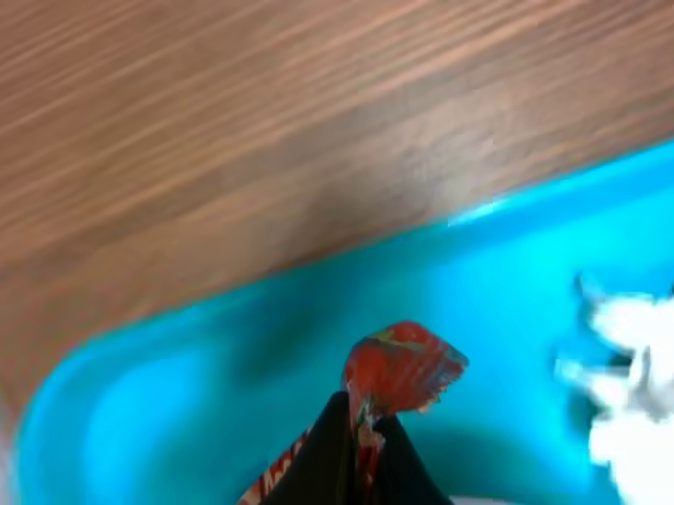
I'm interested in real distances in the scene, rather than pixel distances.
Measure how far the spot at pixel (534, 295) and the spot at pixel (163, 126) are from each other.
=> 0.139 meters.
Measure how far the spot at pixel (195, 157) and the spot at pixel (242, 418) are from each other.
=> 0.092 meters.
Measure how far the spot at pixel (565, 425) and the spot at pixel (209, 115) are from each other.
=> 0.159 meters.
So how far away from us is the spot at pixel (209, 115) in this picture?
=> 0.161 meters.
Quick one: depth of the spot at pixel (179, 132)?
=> 0.163 meters.
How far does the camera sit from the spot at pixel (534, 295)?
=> 0.145 meters.
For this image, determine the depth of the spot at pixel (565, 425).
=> 0.145 meters.
